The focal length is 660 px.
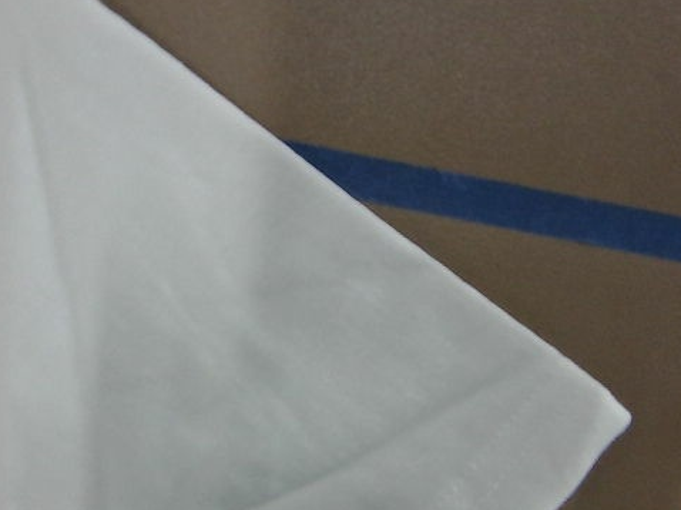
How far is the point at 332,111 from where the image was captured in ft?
0.484

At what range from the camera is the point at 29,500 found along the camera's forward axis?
0.152 m

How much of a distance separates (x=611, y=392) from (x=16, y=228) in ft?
0.460

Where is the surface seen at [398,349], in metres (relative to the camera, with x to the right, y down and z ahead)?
(0.013, 0.022, 0.150)

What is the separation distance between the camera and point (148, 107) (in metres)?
0.148

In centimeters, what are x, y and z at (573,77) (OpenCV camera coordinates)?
(5.2, -4.0, 14.7)

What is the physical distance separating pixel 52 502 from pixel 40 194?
7.0 centimetres

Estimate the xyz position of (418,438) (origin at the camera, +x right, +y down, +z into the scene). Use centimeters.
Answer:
(1.8, 4.2, 15.1)

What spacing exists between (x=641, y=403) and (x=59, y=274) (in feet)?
0.446

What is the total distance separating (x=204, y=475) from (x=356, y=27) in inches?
4.21

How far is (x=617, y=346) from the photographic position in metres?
0.149

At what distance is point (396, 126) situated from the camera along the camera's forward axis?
0.484 feet

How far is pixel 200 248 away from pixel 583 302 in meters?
0.088

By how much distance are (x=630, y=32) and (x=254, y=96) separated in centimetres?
8.5

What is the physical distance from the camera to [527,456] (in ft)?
0.495

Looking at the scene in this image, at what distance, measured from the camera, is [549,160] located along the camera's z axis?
148 millimetres

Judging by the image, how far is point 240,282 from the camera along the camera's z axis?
0.149m

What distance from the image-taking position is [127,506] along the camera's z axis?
15.2 cm
